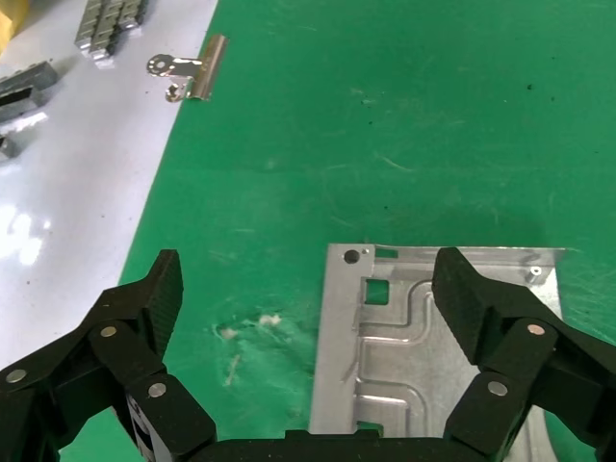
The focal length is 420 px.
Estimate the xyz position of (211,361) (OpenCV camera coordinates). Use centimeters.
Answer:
(-5.3, 7.2, 22.5)

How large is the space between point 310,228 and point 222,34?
0.704 feet

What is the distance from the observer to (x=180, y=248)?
263 mm

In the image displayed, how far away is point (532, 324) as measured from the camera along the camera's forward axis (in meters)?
0.112

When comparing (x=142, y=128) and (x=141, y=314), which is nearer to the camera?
(x=141, y=314)

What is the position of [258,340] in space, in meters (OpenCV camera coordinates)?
(-0.027, 0.060, 0.226)

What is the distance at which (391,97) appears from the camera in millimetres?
289

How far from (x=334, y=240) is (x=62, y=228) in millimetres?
338

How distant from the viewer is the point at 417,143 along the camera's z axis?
0.875ft

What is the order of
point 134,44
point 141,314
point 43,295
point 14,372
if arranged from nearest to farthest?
1. point 14,372
2. point 141,314
3. point 43,295
4. point 134,44

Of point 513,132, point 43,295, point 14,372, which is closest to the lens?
point 14,372

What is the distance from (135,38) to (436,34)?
448 millimetres

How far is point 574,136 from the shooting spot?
0.817 ft

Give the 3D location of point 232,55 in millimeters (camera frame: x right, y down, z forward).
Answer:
(-63, -145, 343)

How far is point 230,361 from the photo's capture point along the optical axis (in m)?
0.223

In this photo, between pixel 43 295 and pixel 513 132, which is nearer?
pixel 513 132

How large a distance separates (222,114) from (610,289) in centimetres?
26.0

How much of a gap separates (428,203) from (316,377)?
0.381ft

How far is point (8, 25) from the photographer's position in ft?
2.084

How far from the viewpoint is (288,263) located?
0.244 m

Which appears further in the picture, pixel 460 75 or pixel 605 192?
pixel 460 75

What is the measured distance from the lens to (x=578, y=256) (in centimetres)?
21.6

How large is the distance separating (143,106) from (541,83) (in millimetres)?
420
